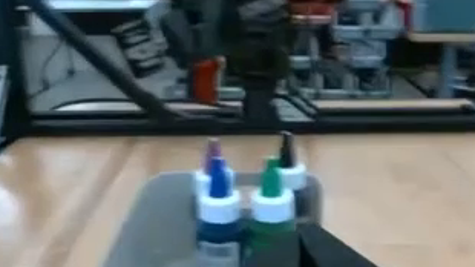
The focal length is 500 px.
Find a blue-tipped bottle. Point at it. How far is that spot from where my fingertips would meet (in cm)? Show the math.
Where the fingertips would meet: at (296, 240), depth ~ 10.9 cm
Blue-tipped bottle: at (219, 206), depth ~ 32.0 cm
Ahead = object depth - fingertip depth = 32.0 - 10.9 = 21.1 cm
Right of the fingertips ~ -2.9 cm
Down from the fingertips ~ 1.4 cm
Straight-line distance = sqrt(ahead**2 + right**2 + down**2) = sqrt(21.1**2 + (-2.9)**2 + 1.4**2) = 21.3 cm
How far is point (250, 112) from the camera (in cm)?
73.3
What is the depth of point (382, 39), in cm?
219.5
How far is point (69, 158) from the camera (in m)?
0.656
